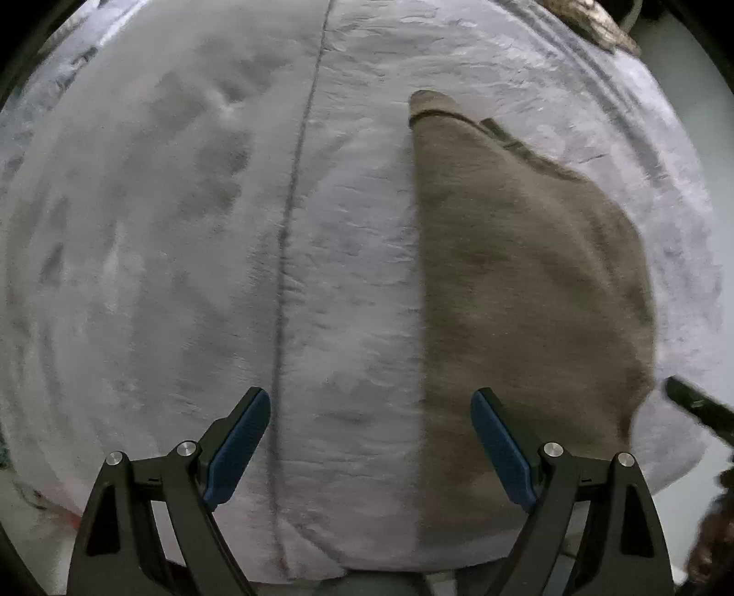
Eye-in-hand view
Tell me the distance from the viewpoint to pixel (324,350).
(a) 53.6 cm
(b) 30.7 cm
(c) 17.6 cm
(d) 10.1 cm
Answer:
c
How long would a straight line from pixel (354,152) to pixel (244,505) be?
(a) 51.5 cm
(b) 27.1 cm
Answer:
b
how much deeper in the frame is pixel (365,389) than pixel (537,290)
(a) 6.5 cm
(b) 3.2 cm
(c) 26.6 cm
(d) 13.1 cm
Answer:
b
Find the distance between pixel (537,290) and pixel (324,350).
(a) 22.5 cm
(b) 37.5 cm
(c) 13.5 cm
(d) 62.4 cm
Answer:
c
how far away is pixel (354,152) from the camera in this shot
(a) 9.5 cm
(b) 18.8 cm
Answer:
b
Compute the depth of pixel (244,505) in camera coordinates.
(a) 15.2 cm
(b) 7.9 cm
(c) 29.3 cm
Answer:
a
Give an estimate of the distance between pixel (476,456) and pixel (365,389).
(a) 4.7 cm
(b) 8.2 cm
Answer:
b
